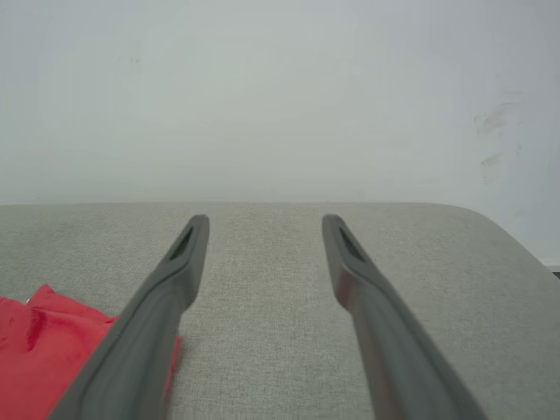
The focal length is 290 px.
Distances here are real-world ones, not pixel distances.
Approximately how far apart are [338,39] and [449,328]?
0.506m

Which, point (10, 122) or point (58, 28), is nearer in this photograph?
point (58, 28)

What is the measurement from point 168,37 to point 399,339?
25.50 inches

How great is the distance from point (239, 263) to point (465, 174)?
1.885ft

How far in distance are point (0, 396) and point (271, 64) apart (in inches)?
23.77

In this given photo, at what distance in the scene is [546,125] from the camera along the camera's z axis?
600 millimetres

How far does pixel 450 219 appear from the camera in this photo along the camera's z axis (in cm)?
48.2

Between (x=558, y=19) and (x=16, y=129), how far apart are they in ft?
3.828

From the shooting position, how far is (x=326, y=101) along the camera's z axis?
1.939 ft

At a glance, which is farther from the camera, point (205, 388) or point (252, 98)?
point (252, 98)

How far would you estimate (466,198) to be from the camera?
2.263ft

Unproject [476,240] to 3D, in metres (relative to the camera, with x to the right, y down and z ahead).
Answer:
(0.287, 0.044, 0.429)

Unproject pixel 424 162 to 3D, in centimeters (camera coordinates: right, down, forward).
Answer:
(32.0, -10.6, 64.9)

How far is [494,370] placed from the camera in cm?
25.7

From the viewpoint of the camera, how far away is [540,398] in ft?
0.778

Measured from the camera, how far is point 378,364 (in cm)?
6.5

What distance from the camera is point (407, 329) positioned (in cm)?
6.8

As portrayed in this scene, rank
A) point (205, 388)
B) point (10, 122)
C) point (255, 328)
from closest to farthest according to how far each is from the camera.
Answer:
1. point (205, 388)
2. point (255, 328)
3. point (10, 122)

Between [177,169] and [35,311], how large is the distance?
0.449 metres

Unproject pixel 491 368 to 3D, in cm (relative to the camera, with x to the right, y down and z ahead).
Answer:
(18.8, 14.1, 25.7)

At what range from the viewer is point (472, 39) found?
0.531 metres

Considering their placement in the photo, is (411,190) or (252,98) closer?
(252,98)

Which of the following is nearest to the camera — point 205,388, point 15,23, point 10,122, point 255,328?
point 205,388
